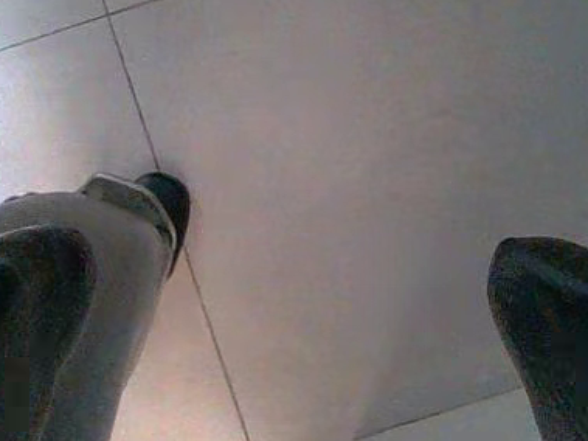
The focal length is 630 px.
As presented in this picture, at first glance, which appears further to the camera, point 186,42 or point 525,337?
point 186,42

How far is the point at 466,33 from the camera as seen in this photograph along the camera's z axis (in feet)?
2.04

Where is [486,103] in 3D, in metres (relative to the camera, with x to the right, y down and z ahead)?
(0.193, -0.118, 0.643)

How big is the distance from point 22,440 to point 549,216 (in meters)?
0.66

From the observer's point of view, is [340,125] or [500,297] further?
[340,125]

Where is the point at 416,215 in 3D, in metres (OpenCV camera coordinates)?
(0.125, -0.006, 0.656)

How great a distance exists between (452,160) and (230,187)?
0.746 ft

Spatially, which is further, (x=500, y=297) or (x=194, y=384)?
(x=194, y=384)

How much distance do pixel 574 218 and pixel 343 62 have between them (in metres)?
0.29

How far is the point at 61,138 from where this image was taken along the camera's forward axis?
0.62 metres

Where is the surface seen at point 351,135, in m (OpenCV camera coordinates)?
(0.057, -0.086, 0.638)

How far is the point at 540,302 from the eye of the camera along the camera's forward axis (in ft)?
0.29

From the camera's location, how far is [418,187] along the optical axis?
652 mm

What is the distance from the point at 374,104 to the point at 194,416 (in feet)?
1.25

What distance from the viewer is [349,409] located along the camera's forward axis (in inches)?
27.07

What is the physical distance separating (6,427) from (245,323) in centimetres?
59.7

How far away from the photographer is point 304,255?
2.149 ft

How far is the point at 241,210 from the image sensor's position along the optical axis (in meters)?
0.64

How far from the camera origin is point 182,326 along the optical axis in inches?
26.01

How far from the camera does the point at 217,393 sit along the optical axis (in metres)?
0.68

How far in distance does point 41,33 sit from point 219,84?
0.599 feet
